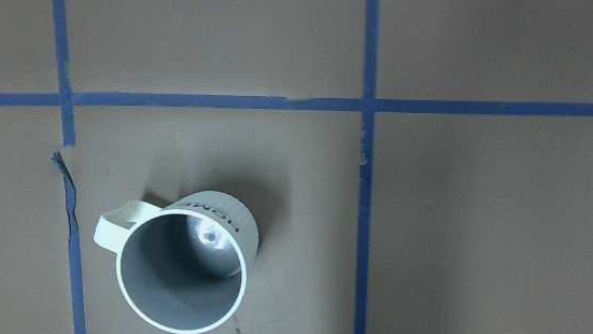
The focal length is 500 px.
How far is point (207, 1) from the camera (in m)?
0.34
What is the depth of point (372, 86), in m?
0.34
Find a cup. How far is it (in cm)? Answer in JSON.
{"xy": [185, 253], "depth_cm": 36.9}
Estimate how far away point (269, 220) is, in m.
0.37
